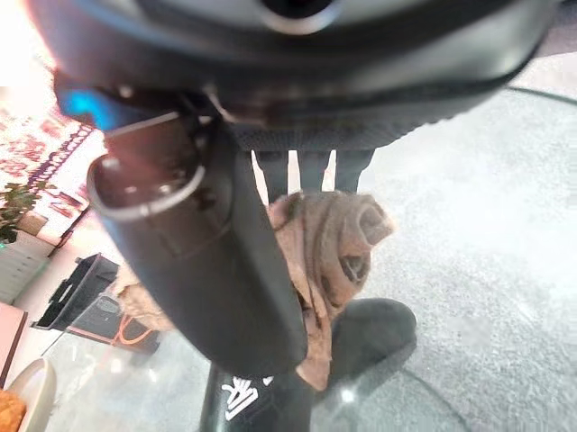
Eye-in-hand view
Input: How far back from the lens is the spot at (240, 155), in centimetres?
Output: The depth is 6.9 centimetres.
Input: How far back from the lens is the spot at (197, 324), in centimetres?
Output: The depth is 8.0 centimetres.
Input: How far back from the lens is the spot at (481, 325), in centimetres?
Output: The depth is 40.7 centimetres.
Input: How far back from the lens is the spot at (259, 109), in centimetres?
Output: The depth is 5.5 centimetres.
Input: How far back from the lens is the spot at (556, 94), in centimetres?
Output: The depth is 55.6 centimetres.
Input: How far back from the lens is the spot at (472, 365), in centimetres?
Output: The depth is 38.4 centimetres.
